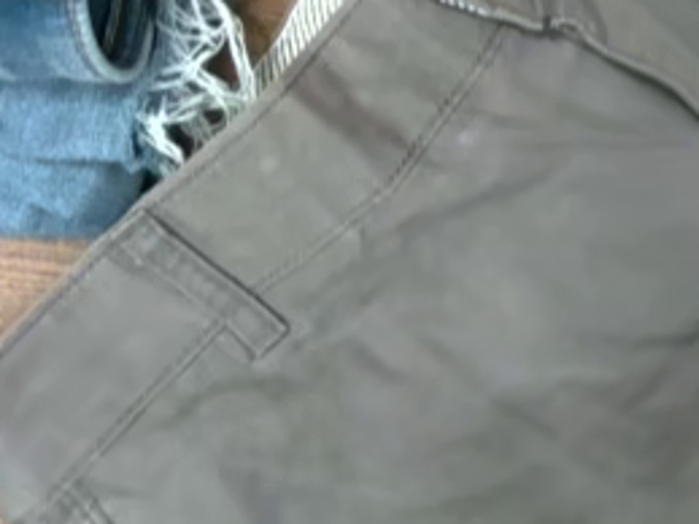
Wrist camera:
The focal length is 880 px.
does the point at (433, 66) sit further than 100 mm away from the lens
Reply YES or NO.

YES

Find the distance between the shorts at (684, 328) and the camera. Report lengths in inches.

Around 10.0 in.

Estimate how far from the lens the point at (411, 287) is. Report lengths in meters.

It's roughly 0.252 m from the lens.

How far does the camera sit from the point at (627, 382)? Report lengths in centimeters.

Close to 25.4 cm.

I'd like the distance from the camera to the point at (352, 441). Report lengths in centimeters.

It's roughly 25.4 cm from the lens.

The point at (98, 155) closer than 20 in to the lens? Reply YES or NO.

YES

